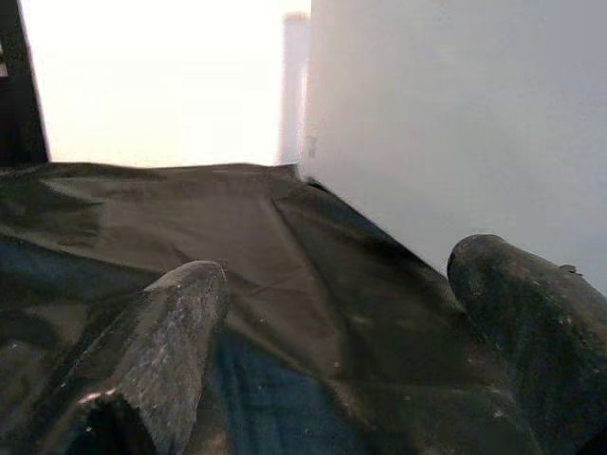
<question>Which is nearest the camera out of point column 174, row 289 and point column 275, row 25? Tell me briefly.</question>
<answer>Point column 174, row 289, I think.</answer>
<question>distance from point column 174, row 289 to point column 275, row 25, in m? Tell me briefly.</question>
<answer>Roughly 0.571 metres.</answer>
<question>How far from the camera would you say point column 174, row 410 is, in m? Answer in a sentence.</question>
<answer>It's 0.070 metres away.</answer>
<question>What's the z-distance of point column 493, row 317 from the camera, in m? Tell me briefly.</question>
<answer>0.084 metres, roughly.</answer>
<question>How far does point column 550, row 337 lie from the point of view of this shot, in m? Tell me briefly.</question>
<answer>Close to 0.067 metres.</answer>
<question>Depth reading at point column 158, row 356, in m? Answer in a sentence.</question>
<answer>I'd estimate 0.065 metres.</answer>
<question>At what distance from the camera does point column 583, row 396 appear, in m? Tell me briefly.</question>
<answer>About 0.062 metres.</answer>
